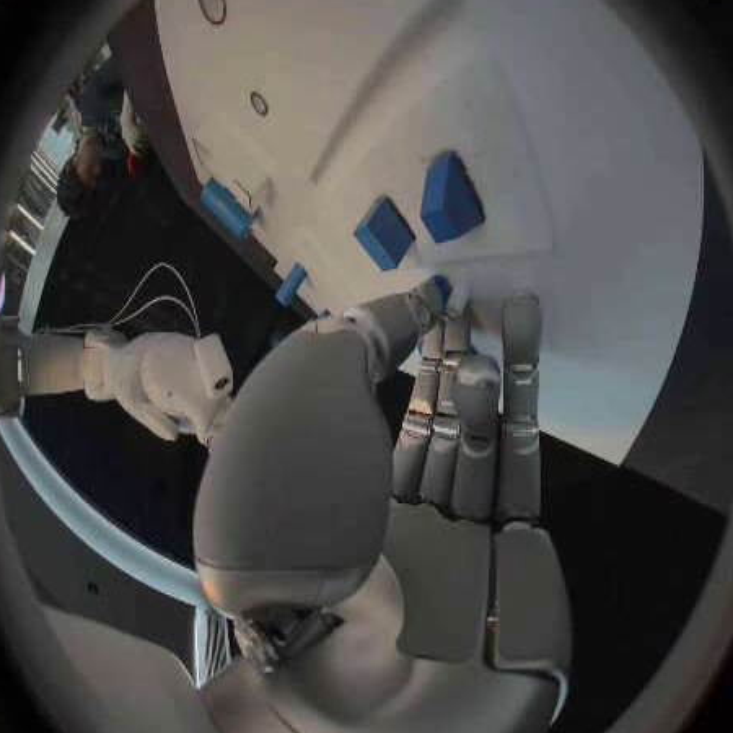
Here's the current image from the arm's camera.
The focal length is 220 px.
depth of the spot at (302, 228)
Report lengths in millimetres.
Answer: Approximately 166 mm.
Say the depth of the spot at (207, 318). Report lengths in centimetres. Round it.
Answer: About 53 cm.
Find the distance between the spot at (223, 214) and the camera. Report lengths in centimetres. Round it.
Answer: It's 18 cm away.
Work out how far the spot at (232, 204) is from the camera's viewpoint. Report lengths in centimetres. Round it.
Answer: It's roughly 18 cm from the lens.
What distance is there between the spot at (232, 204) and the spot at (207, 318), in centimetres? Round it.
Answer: Looks like 46 cm.
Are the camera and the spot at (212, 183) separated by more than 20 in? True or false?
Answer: False
